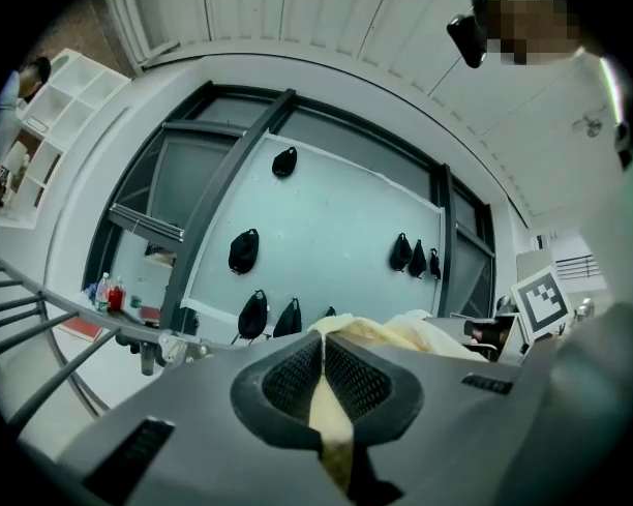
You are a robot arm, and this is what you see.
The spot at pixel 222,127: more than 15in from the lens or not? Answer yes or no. yes
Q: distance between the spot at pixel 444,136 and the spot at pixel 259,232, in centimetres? 175.1cm
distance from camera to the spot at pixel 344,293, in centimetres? 89.5cm
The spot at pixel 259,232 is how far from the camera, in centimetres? 86.4cm
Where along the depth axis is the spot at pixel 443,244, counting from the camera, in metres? 1.068m
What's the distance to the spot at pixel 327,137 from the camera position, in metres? 1.168m
